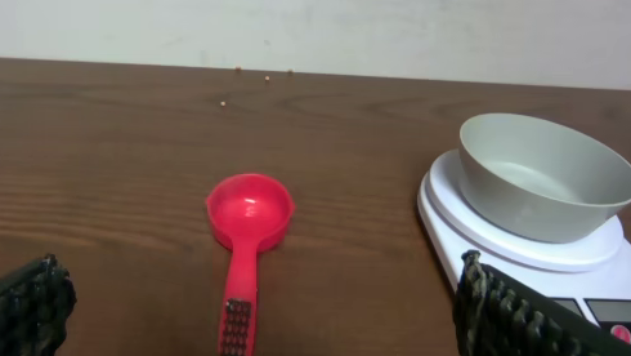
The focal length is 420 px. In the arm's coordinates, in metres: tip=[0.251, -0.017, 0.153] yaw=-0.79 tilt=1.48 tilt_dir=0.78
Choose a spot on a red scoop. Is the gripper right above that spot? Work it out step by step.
Red scoop: pixel (251, 207)
Spot straight below the gripper: below the picture
Offset right in the picture ≈ -0.004 m
Offset up in the picture ≈ 0.194 m
Picture right, in the arm's axes = (cos(yaw), sin(yaw)) = (cos(-0.79), sin(-0.79)) = (0.704, -0.710)
Picture up, in the arm's axes = (-sin(yaw), cos(yaw)) = (0.710, 0.704)
Move = offset right * picture right + offset up * picture up = -0.004 * (0.704, -0.710) + 0.194 * (0.710, 0.704) = (0.135, 0.139) m
New position = tip + move = (0.251, -0.017) + (0.135, 0.139) = (0.386, 0.122) m
Length of the move = sqrt(0.135^2 + 0.139^2) = 0.194 m
Lined up (within 0.02 m)? 0.194 >= 0.02, so no
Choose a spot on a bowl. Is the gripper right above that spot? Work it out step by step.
Bowl: pixel (549, 182)
Spot straight below the gripper: below the picture
Offset right in the picture ≈ 0.241 m
Offset up in the picture ≈ 0.213 m
Picture right, in the arm's axes = (cos(yaw), sin(yaw)) = (cos(-0.79), sin(-0.79)) = (0.704, -0.710)
Picture up, in the arm's axes = (-sin(yaw), cos(yaw)) = (0.710, 0.704)
Move = offset right * picture right + offset up * picture up = 0.241 * (0.704, -0.710) + 0.213 * (0.710, 0.704) = (0.321, -0.021) m
New position = tip + move = (0.251, -0.017) + (0.321, -0.021) = (0.572, -0.038) m
Length of the move = sqrt(0.321^2 + (-0.021)^2) = 0.322 m
Lined up (within 0.02 m)? 0.322 >= 0.02, so no
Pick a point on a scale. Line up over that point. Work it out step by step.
Scale: pixel (591, 272)
Spot straight below the gripper: below the picture
Offset right in the picture ≈ 0.238 m
Offset up in the picture ≈ 0.138 m
Picture right, in the arm's axes = (cos(yaw), sin(yaw)) = (cos(-0.79), sin(-0.79)) = (0.704, -0.710)
Picture up, in the arm's axes = (-sin(yaw), cos(yaw)) = (0.710, 0.704)
Move = offset right * picture right + offset up * picture up = 0.238 * (0.704, -0.710) + 0.138 * (0.710, 0.704) = (0.266, -0.072) m
New position = tip + move = (0.251, -0.017) + (0.266, -0.072) = (0.517, -0.089) m
Length of the move = sqrt(0.266^2 + (-0.072)^2) = 0.276 m
Lined up to begin with (within 0.02 m)? 0.276 >= 0.02, so no
